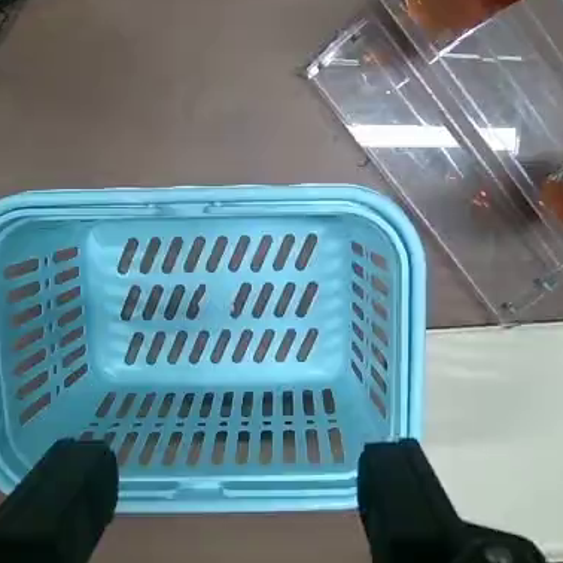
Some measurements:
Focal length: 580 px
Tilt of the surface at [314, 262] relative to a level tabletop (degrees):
2°
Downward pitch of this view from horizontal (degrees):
79°
